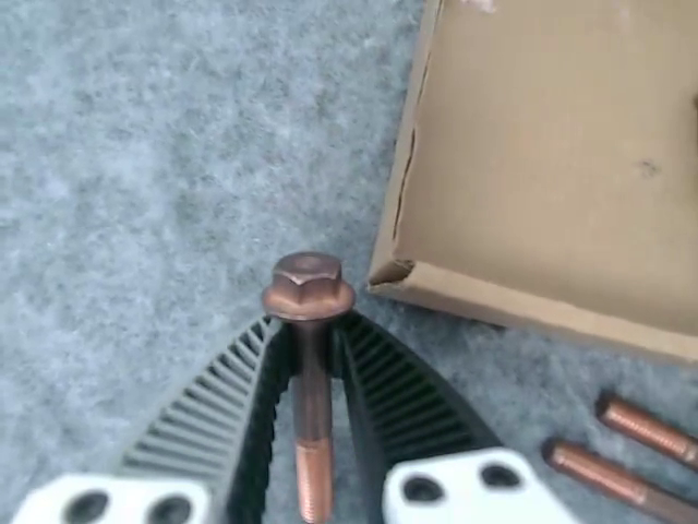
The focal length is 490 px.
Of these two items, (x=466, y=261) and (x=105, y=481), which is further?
(x=466, y=261)

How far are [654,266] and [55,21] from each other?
0.241 meters

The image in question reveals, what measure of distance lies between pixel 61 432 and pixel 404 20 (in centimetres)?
19.0

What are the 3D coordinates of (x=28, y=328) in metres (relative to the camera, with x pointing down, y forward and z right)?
(0.022, 0.163, -0.102)

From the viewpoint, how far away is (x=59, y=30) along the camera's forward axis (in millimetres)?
178

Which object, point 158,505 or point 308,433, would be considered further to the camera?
point 308,433

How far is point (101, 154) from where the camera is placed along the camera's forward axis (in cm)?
17.4

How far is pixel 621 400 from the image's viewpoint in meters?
0.166

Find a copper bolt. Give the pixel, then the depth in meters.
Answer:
[313,382], 0.124 meters

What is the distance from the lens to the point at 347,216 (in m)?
0.176

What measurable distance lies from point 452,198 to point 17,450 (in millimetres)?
169

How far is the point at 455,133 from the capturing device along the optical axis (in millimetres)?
184

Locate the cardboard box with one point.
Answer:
(513, 300)

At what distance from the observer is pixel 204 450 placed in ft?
0.272

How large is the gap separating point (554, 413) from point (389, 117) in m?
0.119

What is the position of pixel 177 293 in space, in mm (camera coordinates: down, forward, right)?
(11, 170, -56)

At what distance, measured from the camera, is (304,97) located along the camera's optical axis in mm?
181

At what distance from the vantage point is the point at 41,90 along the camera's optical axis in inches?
6.89

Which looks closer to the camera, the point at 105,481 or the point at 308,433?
the point at 105,481
